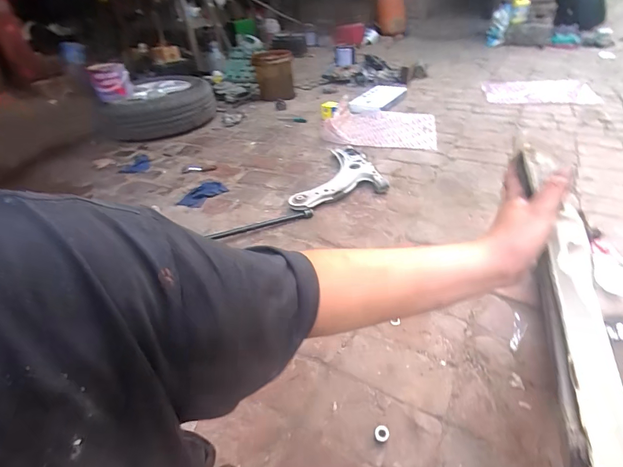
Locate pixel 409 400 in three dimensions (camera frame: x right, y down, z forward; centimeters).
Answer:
(18.6, 31.1, 65.8)

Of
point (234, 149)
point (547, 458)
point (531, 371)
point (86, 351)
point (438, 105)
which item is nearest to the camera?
point (86, 351)

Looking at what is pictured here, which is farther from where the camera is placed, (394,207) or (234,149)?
(234,149)

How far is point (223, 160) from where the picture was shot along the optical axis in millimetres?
1557

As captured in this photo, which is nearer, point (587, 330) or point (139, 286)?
point (139, 286)

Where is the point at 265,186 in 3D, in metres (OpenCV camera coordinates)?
(-0.170, -0.182, 1.356)

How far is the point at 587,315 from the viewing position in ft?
1.234

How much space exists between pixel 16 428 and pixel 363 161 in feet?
4.254

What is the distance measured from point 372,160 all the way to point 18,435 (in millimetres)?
1353

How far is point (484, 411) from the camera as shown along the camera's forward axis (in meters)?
0.622

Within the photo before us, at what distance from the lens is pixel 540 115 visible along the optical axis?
152.7cm

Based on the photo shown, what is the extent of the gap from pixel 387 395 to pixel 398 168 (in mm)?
919

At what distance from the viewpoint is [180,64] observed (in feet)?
7.786

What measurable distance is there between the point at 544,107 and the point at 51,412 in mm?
2030

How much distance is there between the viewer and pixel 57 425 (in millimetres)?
187

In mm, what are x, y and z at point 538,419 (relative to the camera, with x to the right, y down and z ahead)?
(406, 331, 607)

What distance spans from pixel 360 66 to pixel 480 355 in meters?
2.092

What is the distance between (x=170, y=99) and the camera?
1798 millimetres

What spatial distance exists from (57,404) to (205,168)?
1.403 m

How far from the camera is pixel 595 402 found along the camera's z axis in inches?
12.94

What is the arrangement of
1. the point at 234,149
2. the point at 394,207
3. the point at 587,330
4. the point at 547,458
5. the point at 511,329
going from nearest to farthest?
the point at 587,330, the point at 547,458, the point at 511,329, the point at 394,207, the point at 234,149

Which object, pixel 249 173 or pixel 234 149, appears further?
pixel 234 149

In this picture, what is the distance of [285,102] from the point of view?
6.609ft
